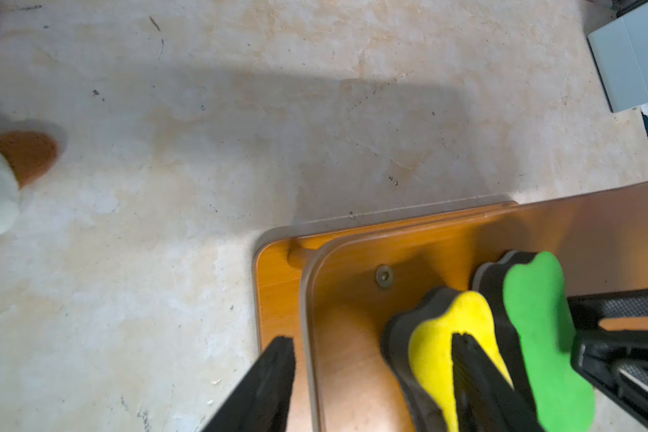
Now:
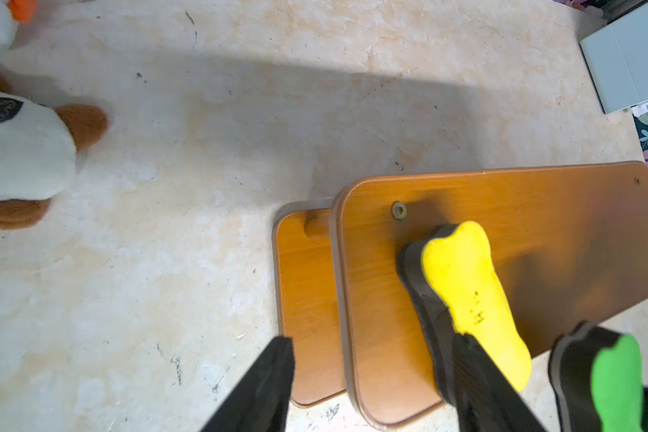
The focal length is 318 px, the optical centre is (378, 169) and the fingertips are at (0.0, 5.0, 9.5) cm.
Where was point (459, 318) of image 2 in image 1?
[454, 425]
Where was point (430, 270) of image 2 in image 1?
[419, 365]
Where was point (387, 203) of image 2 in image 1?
[369, 269]
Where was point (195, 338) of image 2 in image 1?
[165, 388]
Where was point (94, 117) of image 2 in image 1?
[39, 147]
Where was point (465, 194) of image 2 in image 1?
[462, 244]
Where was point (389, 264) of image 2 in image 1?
[372, 344]
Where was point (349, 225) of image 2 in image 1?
[323, 302]
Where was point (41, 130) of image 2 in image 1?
out of view
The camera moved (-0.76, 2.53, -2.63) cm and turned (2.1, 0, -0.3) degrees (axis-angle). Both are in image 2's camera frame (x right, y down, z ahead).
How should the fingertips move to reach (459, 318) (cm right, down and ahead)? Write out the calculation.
Match in image 1: (454, 425)
Lens distortion: small
Without the rotation = (454, 425) rotated by (-2.1, 0, 0.3) degrees = (455, 445)
Parallax in y = 445 - 318 = 127 px
Pixels from centre = 445 - 169 = 276 px
Depth = (focal length * move down - pixels from centre * move ahead) / parallax = (318 * 2.53 - 276 * (-2.63)) / 127 = (804.54 - (-725.88)) / 127 = 1530.42 / 127 = 12.1 cm
Right of the camera ≈ 3.1 cm
Down from the camera ≈ 5.3 cm
From the fingertips = (right, down, depth) - fingertips = (3.1, 5.3, 12.1) - (0.0, 5.0, 9.5) = (3.1, 0.3, 2.6) cm
Between the fingers? no
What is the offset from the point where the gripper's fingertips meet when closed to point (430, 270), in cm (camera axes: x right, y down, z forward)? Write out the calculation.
Match in image 1: (419, 365)
Lens distortion: small
Without the rotation = (419, 365) rotated by (-2.1, 0, 0.3) degrees = (419, 382)
Parallax in y = 382 - 270 = 112 px
Pixels from centre = 382 - 169 = 213 px
Depth = (focal length * move down - pixels from centre * move ahead) / parallax = (318 * 2.53 - 213 * (-2.63)) / 112 = (804.54 - (-560.19)) / 112 = 1364.73 / 112 = 12.2 cm
Right of the camera ≈ 2.0 cm
Down from the camera ≈ 3.6 cm
From the fingertips = (right, down, depth) - fingertips = (2.0, 3.6, 12.2) - (0.0, 5.0, 9.5) = (2.0, -1.4, 2.7) cm
Between the fingers? no
